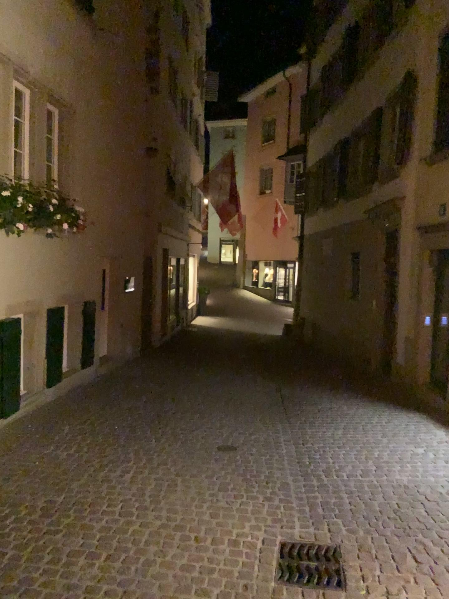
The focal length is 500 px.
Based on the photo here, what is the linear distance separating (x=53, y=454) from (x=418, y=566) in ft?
10.2

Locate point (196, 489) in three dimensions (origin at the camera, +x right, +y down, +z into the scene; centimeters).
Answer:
(-21, 153, 388)

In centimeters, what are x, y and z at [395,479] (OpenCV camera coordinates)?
(143, 156, 414)

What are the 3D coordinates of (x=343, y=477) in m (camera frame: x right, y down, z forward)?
(1.01, 1.55, 4.19)

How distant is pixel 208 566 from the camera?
2893 mm

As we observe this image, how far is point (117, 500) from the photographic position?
3605 millimetres

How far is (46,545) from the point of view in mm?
2971

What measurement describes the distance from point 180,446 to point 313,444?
1328 mm

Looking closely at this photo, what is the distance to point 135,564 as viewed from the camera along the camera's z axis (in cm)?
286

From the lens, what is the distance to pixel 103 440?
16.1ft

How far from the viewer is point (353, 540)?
10.6ft

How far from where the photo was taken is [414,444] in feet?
16.3

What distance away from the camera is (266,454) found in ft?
15.4

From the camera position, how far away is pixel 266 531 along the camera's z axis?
10.9 ft
